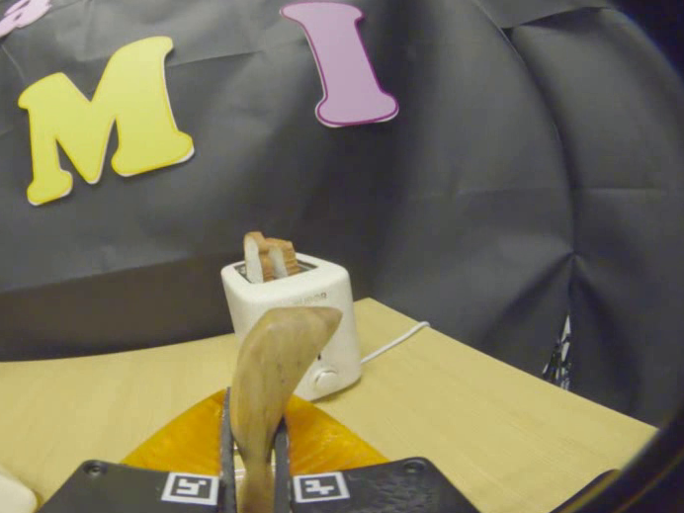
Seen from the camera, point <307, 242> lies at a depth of 22in.
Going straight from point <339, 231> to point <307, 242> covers 2in.
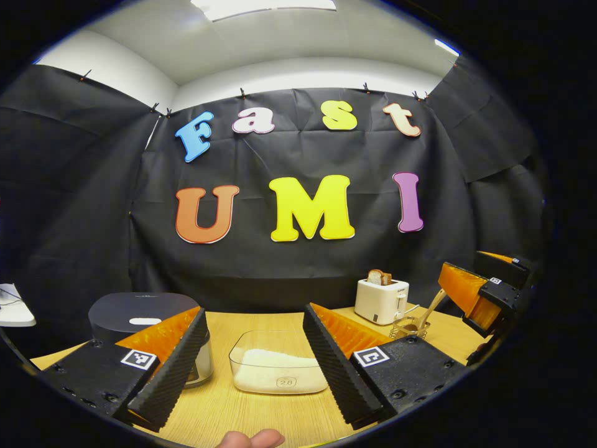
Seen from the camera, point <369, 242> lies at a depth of 30in.
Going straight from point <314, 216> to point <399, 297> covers 18in.
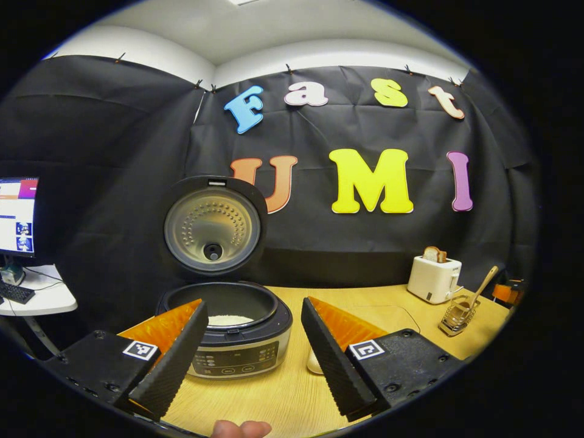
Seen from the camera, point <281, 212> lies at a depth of 31in.
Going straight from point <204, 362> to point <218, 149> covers 39in.
